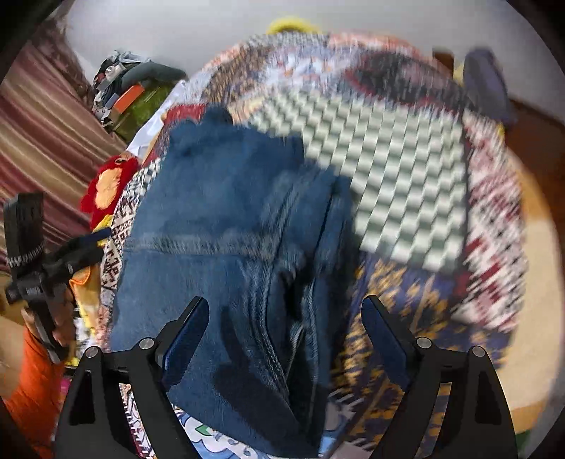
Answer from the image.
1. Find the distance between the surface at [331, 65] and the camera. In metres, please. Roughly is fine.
The depth is 0.32 m.
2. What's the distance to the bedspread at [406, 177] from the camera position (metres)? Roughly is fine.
That's 0.18 m.
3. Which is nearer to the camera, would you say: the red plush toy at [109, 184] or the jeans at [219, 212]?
The closer one is the jeans.
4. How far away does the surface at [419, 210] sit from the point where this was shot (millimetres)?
I'd estimate 167 mm.
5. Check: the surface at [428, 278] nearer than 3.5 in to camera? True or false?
false
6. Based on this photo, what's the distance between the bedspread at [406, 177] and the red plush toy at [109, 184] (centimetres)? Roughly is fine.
I'd say 79 cm.
